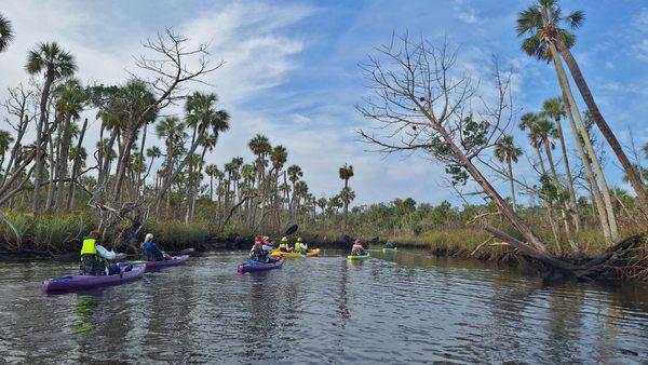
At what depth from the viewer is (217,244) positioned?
4528 centimetres

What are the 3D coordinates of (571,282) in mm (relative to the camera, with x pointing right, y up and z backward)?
(11260, -4538, -21078)

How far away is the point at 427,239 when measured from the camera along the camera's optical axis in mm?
56188

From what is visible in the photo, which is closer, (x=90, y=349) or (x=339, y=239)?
(x=90, y=349)

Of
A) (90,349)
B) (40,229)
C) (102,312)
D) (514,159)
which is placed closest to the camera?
(90,349)

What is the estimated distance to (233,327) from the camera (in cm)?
989

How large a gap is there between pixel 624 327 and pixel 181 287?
42.7 ft

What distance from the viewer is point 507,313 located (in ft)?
41.1

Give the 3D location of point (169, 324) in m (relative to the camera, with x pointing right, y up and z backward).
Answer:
(-3.33, -3.06, -9.98)

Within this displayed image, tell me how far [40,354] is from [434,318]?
8495 millimetres

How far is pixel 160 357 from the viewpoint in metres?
7.39

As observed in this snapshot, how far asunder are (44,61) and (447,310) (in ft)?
88.7

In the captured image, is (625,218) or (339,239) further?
(339,239)

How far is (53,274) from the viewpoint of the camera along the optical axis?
18.0m

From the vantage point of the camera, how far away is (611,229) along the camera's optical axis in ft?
69.0

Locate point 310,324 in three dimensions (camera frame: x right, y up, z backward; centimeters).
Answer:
(-30, -320, -1046)

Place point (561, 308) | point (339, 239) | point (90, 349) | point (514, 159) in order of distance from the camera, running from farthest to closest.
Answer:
point (339, 239), point (514, 159), point (561, 308), point (90, 349)

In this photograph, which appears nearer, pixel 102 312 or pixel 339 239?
pixel 102 312

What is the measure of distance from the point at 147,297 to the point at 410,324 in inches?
310

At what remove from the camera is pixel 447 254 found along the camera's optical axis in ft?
141

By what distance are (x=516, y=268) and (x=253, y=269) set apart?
1684 cm

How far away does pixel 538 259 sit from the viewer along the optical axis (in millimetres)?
21250

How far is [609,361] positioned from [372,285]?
11124 mm
